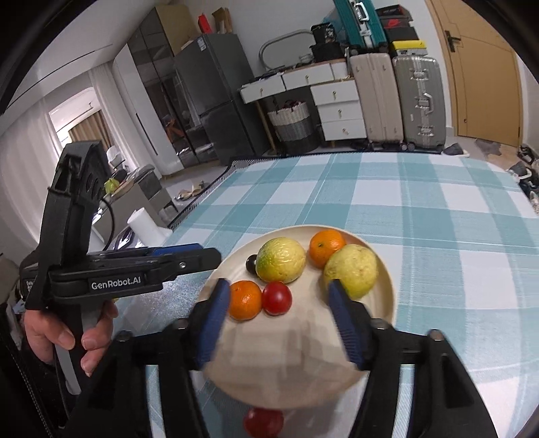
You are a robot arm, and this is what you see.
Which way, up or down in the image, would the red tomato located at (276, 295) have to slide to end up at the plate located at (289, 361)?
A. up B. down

B.

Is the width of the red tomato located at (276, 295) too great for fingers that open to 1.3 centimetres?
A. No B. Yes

B.

